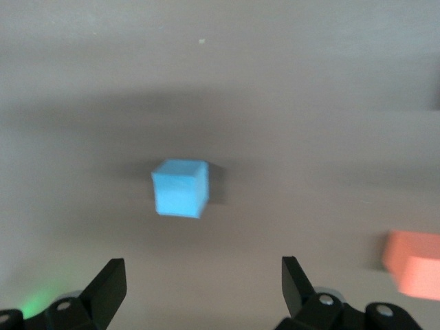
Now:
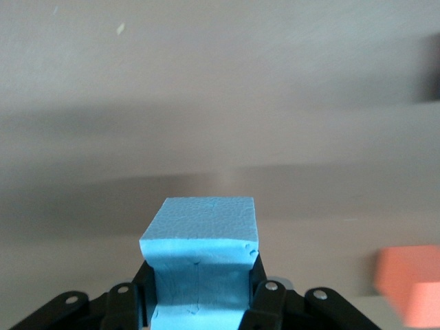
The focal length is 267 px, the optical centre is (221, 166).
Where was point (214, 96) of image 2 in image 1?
[263, 93]
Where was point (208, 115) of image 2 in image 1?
[258, 107]
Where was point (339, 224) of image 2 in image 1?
[355, 205]
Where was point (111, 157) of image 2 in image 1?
[183, 132]
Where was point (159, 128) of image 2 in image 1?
[220, 114]
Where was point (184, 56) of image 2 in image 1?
[244, 62]
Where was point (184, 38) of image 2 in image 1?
[246, 49]
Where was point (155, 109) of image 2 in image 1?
[219, 100]
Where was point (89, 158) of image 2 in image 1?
[169, 131]
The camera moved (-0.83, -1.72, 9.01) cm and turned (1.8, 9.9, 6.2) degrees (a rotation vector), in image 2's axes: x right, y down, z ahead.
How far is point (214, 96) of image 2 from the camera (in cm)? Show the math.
Same point in image 1: (263, 93)
Lens distortion: small
With the camera's turn undone = (263, 93) rotated by (-1.8, -9.9, -6.2) degrees = (209, 101)
Shift in x = 209 - 214 = -5 px, too small to triangulate
Depth ≈ 25.3 cm
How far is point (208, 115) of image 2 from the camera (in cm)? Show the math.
Same point in image 1: (258, 107)
Lens distortion: small
With the camera's turn undone = (258, 107) rotated by (-1.8, -9.9, -6.2) degrees = (206, 115)
Shift in x = 206 - 208 = -2 px, too small to triangulate
Depth ≈ 25.9 cm
